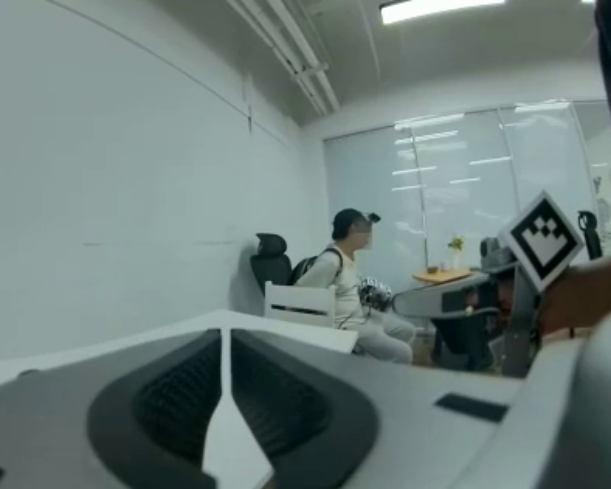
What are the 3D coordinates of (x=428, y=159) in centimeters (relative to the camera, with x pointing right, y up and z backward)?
(148.3, 93.9, -266.7)

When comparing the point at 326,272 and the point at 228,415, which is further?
the point at 326,272

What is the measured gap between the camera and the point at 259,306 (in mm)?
1887

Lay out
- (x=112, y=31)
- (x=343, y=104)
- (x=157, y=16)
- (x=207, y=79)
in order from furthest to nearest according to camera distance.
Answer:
(x=343, y=104)
(x=207, y=79)
(x=157, y=16)
(x=112, y=31)

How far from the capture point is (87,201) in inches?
24.63

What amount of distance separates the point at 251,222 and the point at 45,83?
1.55 m

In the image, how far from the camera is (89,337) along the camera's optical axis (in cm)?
63.2

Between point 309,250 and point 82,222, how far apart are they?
8.477 feet

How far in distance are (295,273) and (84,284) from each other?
3.956 feet

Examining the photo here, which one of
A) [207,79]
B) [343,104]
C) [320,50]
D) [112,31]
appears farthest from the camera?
[343,104]

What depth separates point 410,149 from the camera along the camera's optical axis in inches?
107.14

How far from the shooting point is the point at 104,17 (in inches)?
20.97

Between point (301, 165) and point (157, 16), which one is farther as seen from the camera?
point (301, 165)

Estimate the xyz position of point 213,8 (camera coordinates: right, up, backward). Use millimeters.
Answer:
(-632, 2054, -1332)

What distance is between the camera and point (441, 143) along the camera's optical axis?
2615 millimetres

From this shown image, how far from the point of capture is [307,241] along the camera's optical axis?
3.02 meters

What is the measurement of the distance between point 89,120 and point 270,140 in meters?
1.74

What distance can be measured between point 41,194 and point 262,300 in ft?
5.60

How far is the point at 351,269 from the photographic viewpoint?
1568 mm

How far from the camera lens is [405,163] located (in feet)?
9.00

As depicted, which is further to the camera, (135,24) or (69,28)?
(135,24)

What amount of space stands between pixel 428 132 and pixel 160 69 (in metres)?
2.88

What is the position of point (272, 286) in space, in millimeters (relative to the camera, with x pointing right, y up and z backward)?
(-168, -221, -1226)
